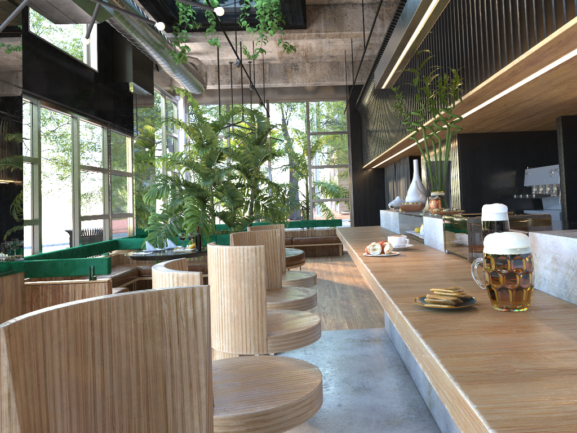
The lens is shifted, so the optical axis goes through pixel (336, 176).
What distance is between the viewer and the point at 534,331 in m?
0.93

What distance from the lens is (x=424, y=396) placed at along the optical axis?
9.37 ft

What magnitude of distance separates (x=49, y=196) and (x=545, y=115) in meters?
5.68

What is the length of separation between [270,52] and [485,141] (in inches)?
235

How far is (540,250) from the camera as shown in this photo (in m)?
1.31

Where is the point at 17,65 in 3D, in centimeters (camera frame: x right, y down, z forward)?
(-304, -105, 476)

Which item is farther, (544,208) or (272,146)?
(272,146)

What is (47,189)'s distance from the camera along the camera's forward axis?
6.03 metres

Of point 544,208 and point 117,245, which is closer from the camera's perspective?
point 544,208

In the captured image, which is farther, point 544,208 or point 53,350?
point 544,208

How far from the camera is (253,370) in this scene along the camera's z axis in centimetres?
178

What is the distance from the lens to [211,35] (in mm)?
7928

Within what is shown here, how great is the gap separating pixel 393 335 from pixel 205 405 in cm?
303

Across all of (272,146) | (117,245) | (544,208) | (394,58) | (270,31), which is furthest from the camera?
(272,146)

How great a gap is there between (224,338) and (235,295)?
21cm

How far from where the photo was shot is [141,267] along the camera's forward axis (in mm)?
7116

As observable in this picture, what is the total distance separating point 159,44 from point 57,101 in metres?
1.66

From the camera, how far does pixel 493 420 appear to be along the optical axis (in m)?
0.57

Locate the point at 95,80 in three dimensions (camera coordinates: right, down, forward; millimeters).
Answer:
(-3444, -1365, 7153)

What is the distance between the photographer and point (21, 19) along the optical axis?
4.86 metres

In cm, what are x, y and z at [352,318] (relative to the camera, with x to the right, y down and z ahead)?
(18, 156, 551)

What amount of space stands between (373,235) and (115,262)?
5458 millimetres

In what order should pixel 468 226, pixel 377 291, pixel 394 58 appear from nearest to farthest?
pixel 377 291
pixel 468 226
pixel 394 58
